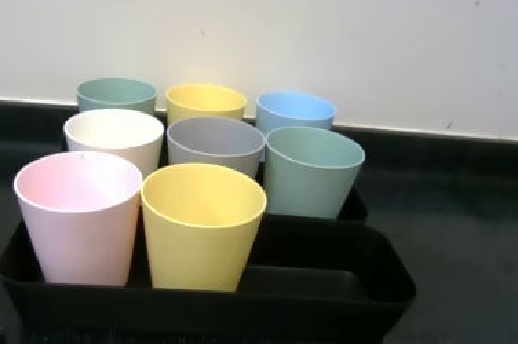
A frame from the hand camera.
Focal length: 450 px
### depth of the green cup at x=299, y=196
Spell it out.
Thirty-three centimetres.

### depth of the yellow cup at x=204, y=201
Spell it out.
Thirty centimetres.

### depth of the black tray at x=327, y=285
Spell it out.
Thirty-four centimetres.

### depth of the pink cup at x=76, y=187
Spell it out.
Thirty-one centimetres.

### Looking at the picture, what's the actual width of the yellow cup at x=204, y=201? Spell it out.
Six centimetres.

